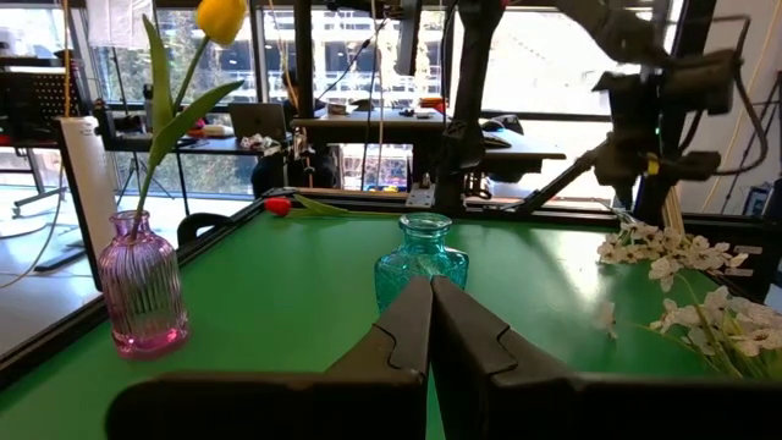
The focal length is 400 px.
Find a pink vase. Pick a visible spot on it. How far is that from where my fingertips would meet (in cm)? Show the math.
Where the fingertips would meet: pixel (431, 293), depth ≈ 11.0 cm
Pink vase: pixel (137, 262), depth ≈ 34.1 cm
Ahead = object depth - fingertip depth = 34.1 - 11.0 = 23.1 cm
Right of the fingertips ≈ -23.4 cm
Down from the fingertips ≈ 1.4 cm
Straight-line distance = √(ahead² + right² + down²) = √(23.1² + (-23.4)² + 1.4²) = 32.9 cm
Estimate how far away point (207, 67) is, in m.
3.303
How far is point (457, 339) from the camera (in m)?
0.073
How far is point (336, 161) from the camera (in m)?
2.839
